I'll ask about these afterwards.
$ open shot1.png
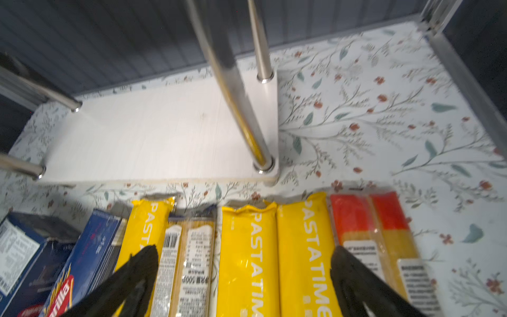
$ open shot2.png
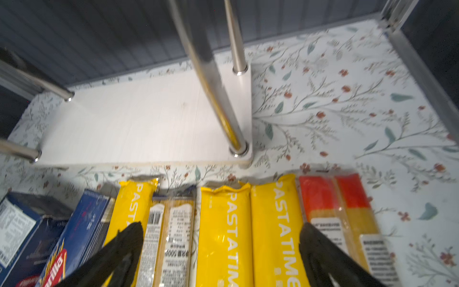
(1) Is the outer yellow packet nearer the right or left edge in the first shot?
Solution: left
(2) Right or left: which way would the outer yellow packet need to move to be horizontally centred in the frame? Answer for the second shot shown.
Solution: right
